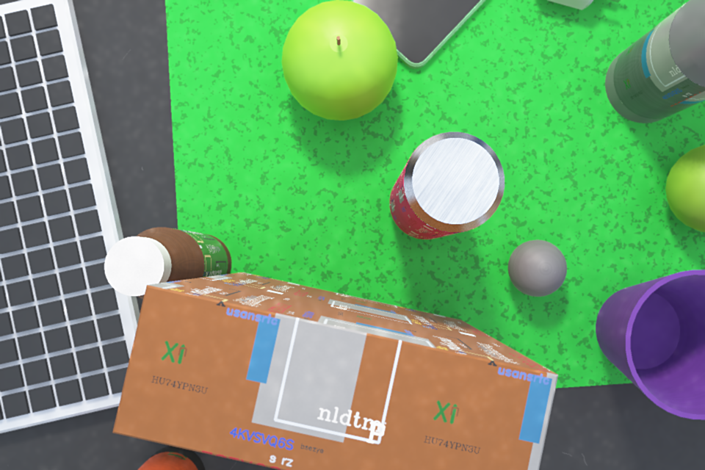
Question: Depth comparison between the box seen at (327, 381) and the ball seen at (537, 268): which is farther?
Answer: The ball

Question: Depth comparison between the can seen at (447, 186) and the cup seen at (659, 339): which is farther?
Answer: The cup

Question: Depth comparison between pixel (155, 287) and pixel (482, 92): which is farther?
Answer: Pixel (482, 92)

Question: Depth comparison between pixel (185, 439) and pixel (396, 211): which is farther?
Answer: Pixel (396, 211)

